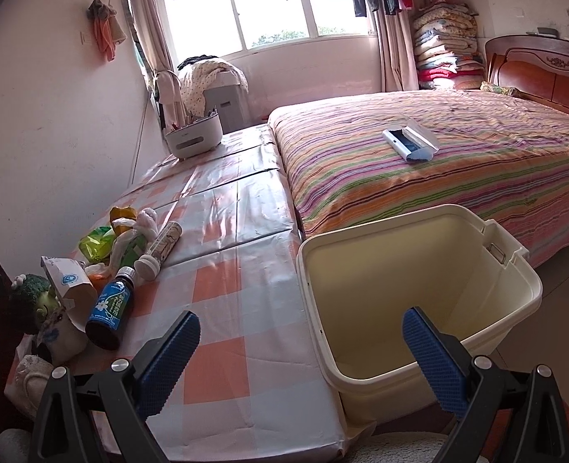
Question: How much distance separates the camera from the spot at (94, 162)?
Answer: Estimated at 85.2cm.

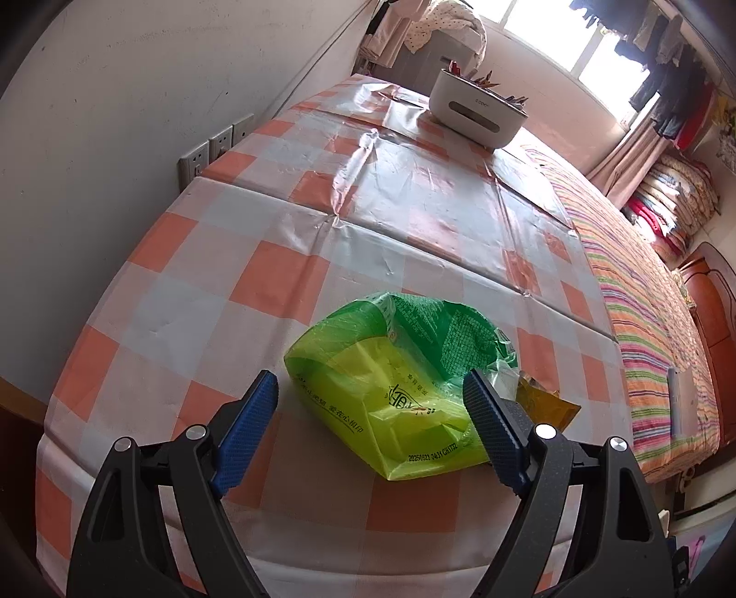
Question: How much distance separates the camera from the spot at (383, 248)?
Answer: Estimated at 23.1cm.

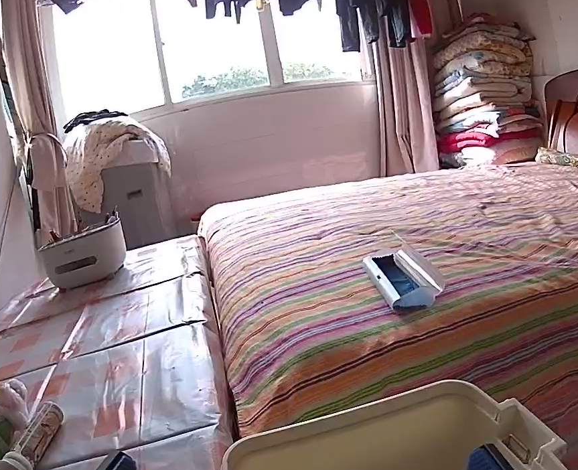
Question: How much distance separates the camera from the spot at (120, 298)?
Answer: Estimated at 73.2cm.

